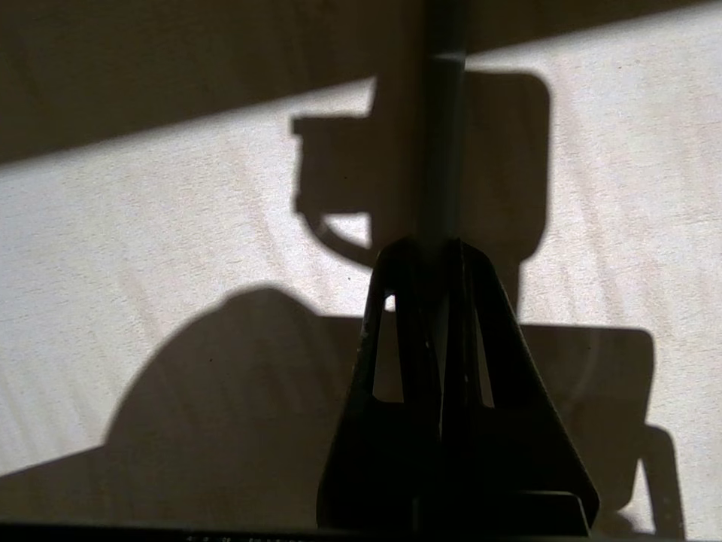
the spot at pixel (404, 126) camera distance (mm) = 116
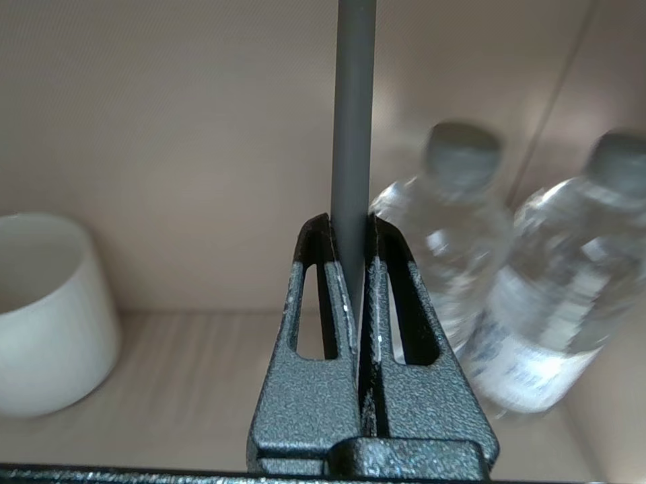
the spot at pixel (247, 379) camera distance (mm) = 312
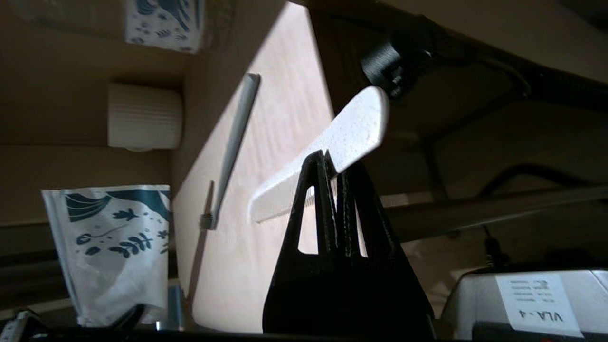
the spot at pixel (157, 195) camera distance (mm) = 362
